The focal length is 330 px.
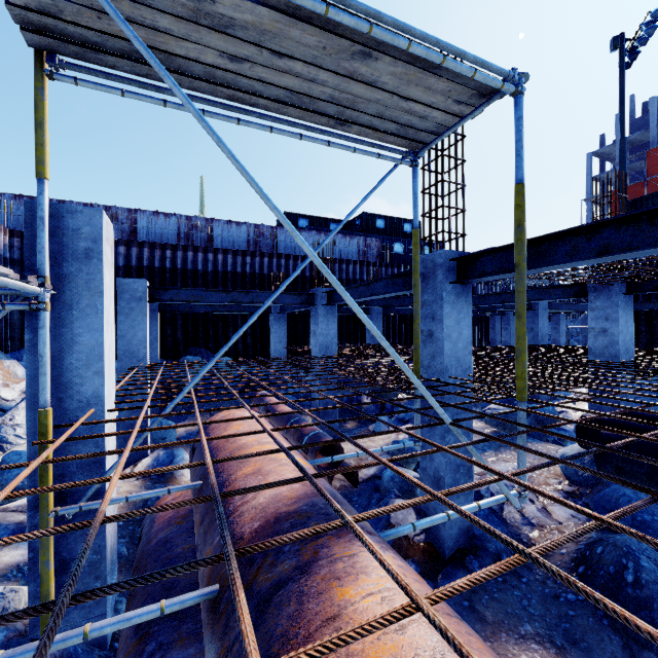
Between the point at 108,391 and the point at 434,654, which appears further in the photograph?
the point at 108,391

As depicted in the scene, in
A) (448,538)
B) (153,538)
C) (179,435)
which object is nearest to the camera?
(153,538)

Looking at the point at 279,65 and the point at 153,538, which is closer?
the point at 279,65

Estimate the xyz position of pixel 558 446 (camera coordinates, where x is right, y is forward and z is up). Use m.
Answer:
(6.00, 8.59, -3.07)

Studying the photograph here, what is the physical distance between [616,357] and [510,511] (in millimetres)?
4330

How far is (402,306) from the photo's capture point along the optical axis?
11047 mm

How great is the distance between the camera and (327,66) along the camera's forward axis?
297 centimetres

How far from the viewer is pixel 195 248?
56.8ft

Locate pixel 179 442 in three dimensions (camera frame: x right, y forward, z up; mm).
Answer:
(-1075, 2363, -816)

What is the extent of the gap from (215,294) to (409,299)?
6.37 metres

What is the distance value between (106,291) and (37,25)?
2145 millimetres

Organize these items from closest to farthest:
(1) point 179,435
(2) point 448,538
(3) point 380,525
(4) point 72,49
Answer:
(4) point 72,49, (2) point 448,538, (3) point 380,525, (1) point 179,435

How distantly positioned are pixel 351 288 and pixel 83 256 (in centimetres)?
595

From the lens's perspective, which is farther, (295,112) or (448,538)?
(448,538)

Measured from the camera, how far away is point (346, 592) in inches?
59.7

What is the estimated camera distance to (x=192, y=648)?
7.85ft

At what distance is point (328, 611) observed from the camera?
4.74 feet

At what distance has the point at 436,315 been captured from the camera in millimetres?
5227

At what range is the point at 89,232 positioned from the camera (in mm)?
3213

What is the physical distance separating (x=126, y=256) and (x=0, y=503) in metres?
12.8

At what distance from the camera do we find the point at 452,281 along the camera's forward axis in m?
5.17

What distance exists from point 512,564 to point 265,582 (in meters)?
1.24

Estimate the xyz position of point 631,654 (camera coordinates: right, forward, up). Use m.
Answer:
(3.25, 3.53, -3.49)
